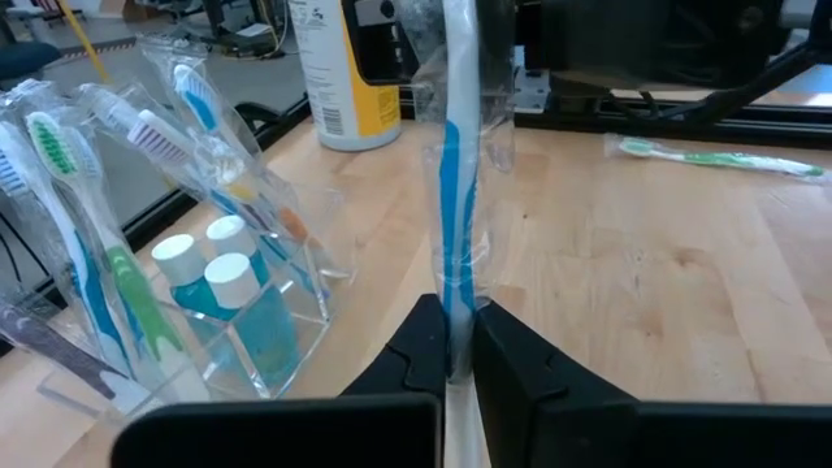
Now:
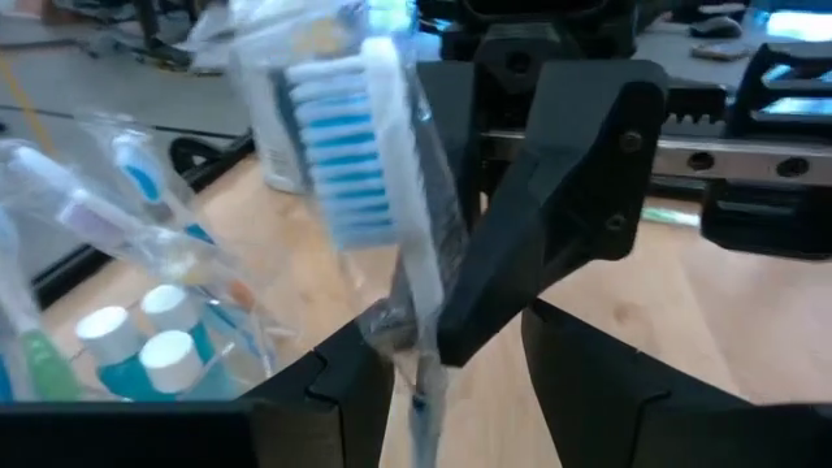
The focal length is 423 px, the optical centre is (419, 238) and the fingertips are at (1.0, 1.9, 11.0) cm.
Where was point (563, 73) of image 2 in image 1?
out of view
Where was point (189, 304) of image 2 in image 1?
[247, 233]
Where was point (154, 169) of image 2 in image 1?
[210, 99]
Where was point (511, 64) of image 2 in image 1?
out of view
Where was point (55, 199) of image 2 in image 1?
[125, 121]
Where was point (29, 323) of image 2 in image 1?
[113, 240]
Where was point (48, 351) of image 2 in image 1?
[129, 266]
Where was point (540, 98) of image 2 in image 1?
out of view
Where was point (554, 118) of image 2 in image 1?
out of view
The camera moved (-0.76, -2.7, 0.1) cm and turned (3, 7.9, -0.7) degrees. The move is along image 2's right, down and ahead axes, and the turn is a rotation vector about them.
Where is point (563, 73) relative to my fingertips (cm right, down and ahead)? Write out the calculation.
In image 1: out of view, so can't triangulate
Estimated depth ~ 10.8 cm
Right of the camera = (x - centre x) * depth / focal length = (563 - 419) * 10.8 / 423 = 3.7 cm
Down from the camera = (y - centre y) * depth / focal length = (73 - 238) * 10.8 / 423 = -4.2 cm
Offset = (right, down, depth) - fingertips = (3.7, -4.2, 10.8) - (1.0, 1.9, 11.0) = (2.7, -6.1, -0.2) cm
If I closed now, would that point be between the fingertips? no
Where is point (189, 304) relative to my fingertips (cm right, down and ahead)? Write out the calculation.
In image 1: (247, 233)
Lens distortion: small
Corrected for the turn = (247, 233) rotated by (-3, -7.9, 0.7) degrees = (174, 253)
Shift in y = 253 - 304 = -51 px
Pixels from centre = 253 - 238 = 15 px
Depth = (focal length * move down - pixels from centre * move ahead) / shift = (423 * (-2.7) - 15 * 0.1) / (-51) = (-1142.1 - 1.5) / (-51) = -1143.6 / (-51) = 22.4 cm
Right of the camera ~ -12.3 cm
Down from the camera ~ 3.6 cm
Offset = (right, down, depth) - fingertips = (-12.3, 3.6, 22.4) - (1.0, 1.9, 11.0) = (-13.3, 1.7, 11.4) cm
If I closed now, would that point be between the fingertips? no
